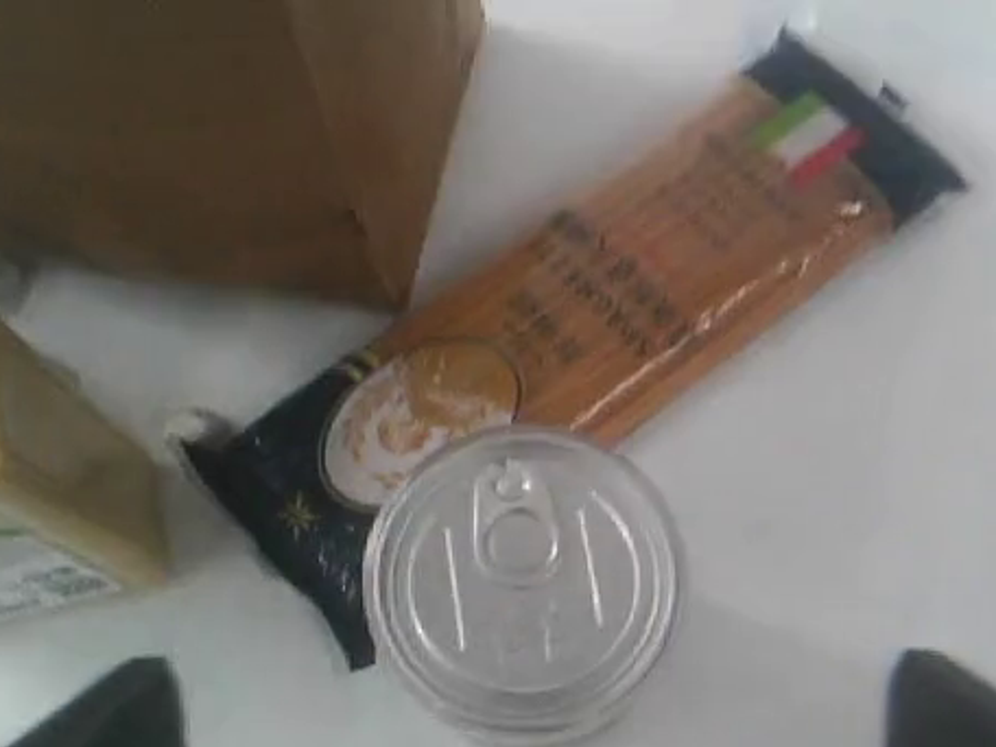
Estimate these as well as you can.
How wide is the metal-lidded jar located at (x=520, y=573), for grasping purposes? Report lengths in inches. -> 2.9 inches.
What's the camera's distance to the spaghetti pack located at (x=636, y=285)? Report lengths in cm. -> 39.6 centimeters.
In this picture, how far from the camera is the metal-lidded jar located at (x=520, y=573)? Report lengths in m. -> 0.255 meters.
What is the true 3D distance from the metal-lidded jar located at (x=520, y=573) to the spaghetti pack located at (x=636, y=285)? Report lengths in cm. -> 17.4 centimeters.
